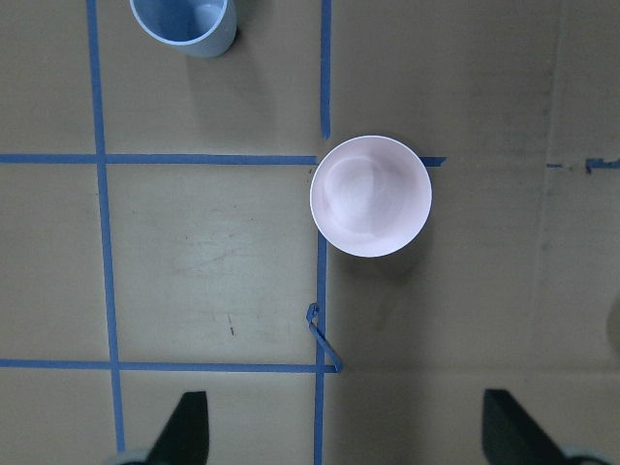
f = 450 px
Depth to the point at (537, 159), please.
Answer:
47.5 centimetres
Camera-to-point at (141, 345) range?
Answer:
52.0 centimetres
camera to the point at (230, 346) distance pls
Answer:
51.9 centimetres
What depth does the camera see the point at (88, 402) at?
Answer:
53.4 centimetres
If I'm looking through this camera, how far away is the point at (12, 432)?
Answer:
54.2 centimetres
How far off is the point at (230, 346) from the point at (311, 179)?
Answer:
21.4 centimetres
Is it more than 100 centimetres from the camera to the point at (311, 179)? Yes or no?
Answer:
no
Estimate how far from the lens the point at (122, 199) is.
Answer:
49.0 centimetres
